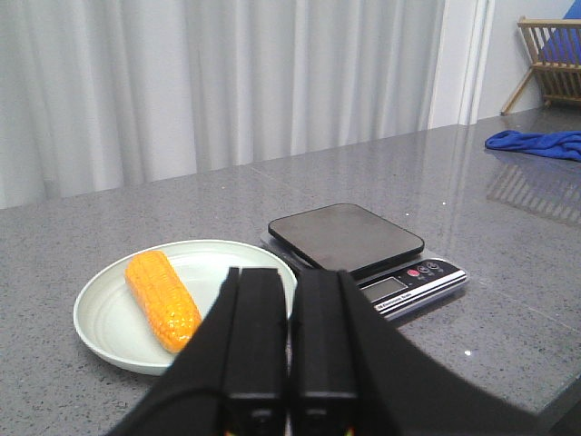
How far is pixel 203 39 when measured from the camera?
2.534ft

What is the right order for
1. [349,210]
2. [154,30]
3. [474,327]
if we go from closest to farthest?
[474,327]
[349,210]
[154,30]

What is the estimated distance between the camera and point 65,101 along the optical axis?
68.1 centimetres

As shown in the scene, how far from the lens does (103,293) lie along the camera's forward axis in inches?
16.85

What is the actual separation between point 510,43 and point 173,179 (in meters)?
1.00

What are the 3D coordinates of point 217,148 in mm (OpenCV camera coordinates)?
(-141, -94, 851)

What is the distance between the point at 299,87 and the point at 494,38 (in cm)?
62.2

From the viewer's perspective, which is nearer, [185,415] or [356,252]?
[185,415]

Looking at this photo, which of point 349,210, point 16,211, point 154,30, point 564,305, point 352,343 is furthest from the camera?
point 154,30

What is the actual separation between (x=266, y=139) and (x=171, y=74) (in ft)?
0.79

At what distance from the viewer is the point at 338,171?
0.84 m

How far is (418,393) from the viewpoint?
6.5cm

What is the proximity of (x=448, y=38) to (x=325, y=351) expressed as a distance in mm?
1173

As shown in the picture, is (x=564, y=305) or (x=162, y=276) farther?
(x=564, y=305)

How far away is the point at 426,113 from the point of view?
45.50 inches

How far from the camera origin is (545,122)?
1.24 meters

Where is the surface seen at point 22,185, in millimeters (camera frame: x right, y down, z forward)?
(-404, -18, 675)

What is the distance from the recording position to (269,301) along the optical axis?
98 mm

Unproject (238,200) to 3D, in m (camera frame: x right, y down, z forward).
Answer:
(-0.083, 0.004, 0.699)

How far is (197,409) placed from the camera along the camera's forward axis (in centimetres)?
6.5

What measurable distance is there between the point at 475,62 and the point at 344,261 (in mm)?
914

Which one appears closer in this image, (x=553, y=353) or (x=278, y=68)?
(x=553, y=353)

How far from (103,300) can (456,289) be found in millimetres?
343
